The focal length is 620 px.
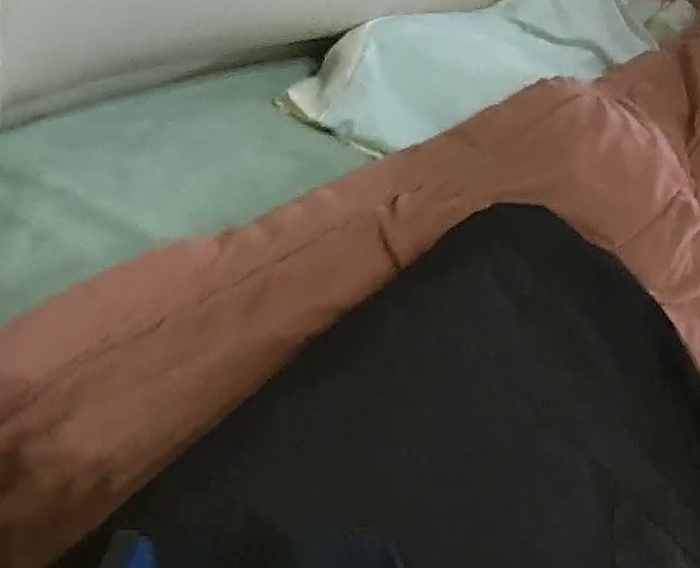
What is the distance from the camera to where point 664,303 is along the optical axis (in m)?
0.472

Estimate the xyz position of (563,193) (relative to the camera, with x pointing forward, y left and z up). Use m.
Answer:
(0.455, -0.165, 0.073)

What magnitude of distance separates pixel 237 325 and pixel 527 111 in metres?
0.311

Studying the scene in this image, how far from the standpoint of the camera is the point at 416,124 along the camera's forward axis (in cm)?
46.8

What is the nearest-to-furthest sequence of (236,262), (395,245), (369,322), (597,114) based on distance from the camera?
(369,322), (236,262), (395,245), (597,114)

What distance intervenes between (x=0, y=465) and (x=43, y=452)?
0.018 meters

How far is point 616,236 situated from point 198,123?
326mm

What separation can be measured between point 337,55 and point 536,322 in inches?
11.60

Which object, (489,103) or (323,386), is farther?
(489,103)

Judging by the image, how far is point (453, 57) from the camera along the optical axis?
1.659 feet

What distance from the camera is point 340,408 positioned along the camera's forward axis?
0.692ft

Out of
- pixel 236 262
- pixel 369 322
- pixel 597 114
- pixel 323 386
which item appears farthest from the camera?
pixel 597 114

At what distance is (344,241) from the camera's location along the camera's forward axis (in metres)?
0.360

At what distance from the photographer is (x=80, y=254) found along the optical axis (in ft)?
0.962

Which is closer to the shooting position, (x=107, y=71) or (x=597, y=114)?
(x=107, y=71)

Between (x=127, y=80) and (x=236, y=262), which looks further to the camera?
(x=127, y=80)

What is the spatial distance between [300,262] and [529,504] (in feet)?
0.587

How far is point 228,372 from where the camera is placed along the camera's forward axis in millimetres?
264

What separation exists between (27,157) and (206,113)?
13.4cm

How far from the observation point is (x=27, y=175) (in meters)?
0.321

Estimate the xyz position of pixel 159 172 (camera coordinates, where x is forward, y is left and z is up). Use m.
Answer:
(0.359, 0.113, 0.070)

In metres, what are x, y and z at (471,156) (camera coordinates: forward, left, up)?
(0.455, -0.092, 0.097)

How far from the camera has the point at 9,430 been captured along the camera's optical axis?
202mm
